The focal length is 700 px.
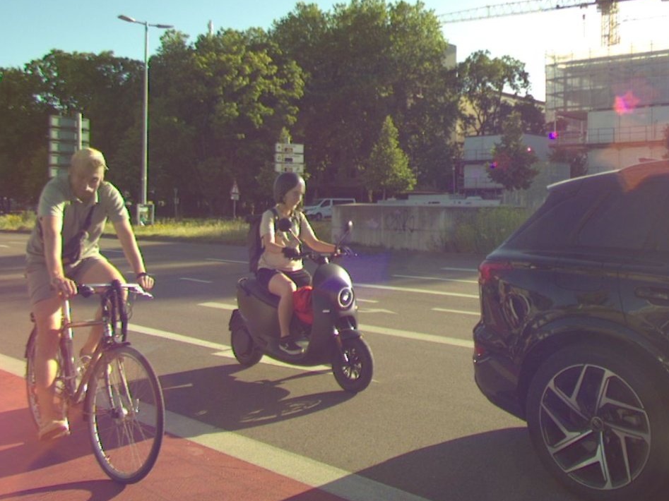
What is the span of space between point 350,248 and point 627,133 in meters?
49.4

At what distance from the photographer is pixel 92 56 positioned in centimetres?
7736

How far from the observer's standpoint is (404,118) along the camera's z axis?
77.9m

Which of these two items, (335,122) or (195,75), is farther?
(335,122)

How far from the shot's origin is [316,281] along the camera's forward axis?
20.1 ft

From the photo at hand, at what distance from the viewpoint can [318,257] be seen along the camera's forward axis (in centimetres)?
564

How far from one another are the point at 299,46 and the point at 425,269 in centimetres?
6927

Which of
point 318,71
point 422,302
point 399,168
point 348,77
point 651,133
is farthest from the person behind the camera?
point 318,71

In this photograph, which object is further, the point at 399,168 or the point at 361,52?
the point at 361,52

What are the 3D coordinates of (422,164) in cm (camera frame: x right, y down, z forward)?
(970, -927, 7703)

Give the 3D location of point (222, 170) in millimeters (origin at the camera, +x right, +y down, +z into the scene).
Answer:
(-9622, -6841, 62398)

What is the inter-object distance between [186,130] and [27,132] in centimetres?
2680

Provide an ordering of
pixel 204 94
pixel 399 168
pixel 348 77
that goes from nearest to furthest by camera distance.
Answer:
pixel 399 168 → pixel 204 94 → pixel 348 77

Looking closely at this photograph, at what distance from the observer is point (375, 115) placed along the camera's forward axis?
74.4 m

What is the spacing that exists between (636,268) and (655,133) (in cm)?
5052

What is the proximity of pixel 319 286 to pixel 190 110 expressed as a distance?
61931 millimetres

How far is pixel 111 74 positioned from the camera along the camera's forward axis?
7833 cm

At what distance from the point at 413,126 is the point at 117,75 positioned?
32.7m

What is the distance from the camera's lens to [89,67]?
7819 centimetres

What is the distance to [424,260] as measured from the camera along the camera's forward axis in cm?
1589

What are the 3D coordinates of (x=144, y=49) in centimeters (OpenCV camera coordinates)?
(-777, -804, 2950)

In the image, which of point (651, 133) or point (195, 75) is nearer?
point (651, 133)

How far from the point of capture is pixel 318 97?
70065 mm
